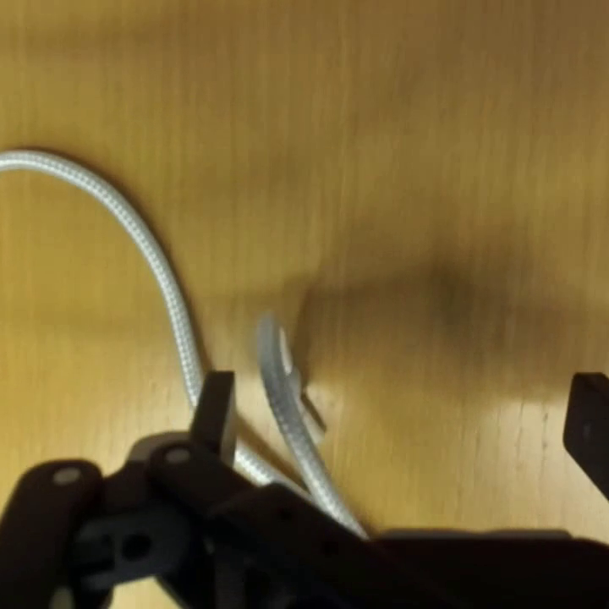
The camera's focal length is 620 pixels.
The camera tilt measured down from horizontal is 80 degrees.
